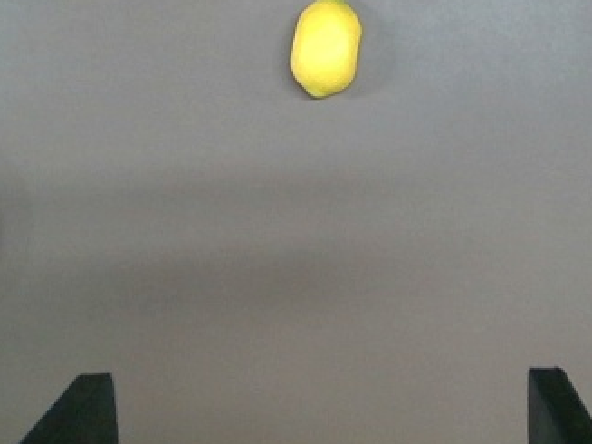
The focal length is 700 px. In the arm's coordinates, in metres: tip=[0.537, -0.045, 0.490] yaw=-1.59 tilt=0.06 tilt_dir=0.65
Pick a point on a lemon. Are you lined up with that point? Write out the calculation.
Lemon: at (326, 38)
Where the gripper would land: (374, 153)
Gap right in the picture ~ -0.036 m
Gap up in the picture ~ 0.102 m
Picture right, in the arm's axes = (cos(yaw), sin(yaw)) = (cos(-1.59), sin(-1.59)) = (-0.019, -1.000)
Picture up, in the arm's axes = (-sin(yaw), cos(yaw)) = (1.000, -0.019)
Move = gap right * picture right + gap up * picture up = -0.036 * (-0.019, -1.000) + 0.102 * (1.000, -0.019) = (0.103, 0.034) m
Target = tip + move = (0.537, -0.045) + (0.103, 0.034) = (0.640, -0.011) m
Distance to move = sqrt(0.103**2 + 0.034**2) = 0.108 m
Lined up (within 0.02 m)? 0.108 >= 0.02, so no
